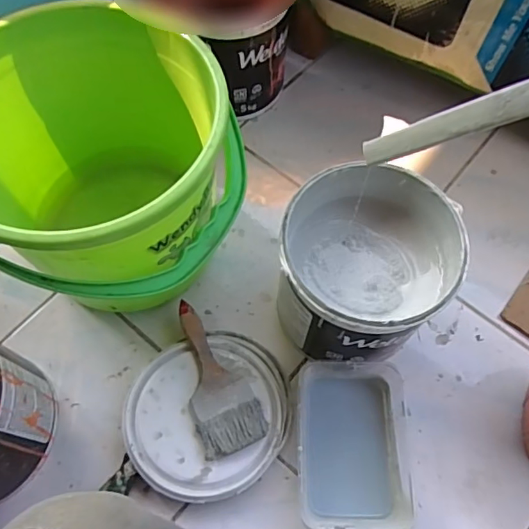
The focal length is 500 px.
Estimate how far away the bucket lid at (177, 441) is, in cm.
56.1
